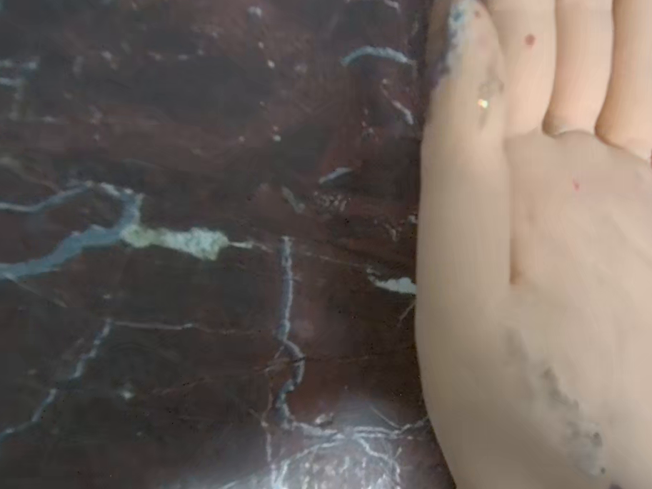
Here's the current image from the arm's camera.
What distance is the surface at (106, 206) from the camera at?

Roughly 0.105 m.

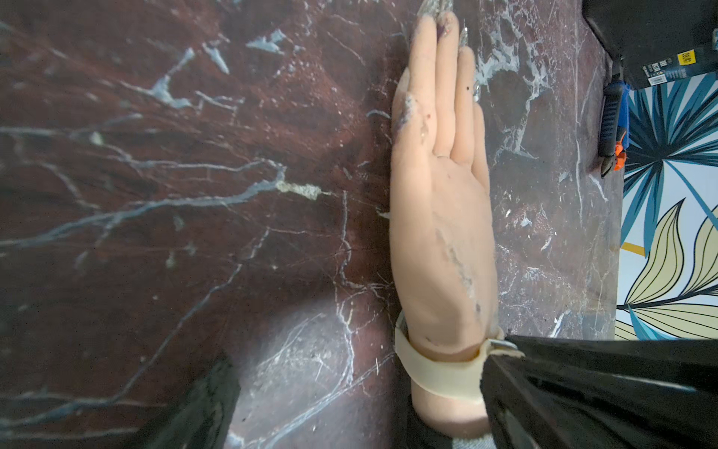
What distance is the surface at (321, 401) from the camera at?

Roughly 0.121 m.

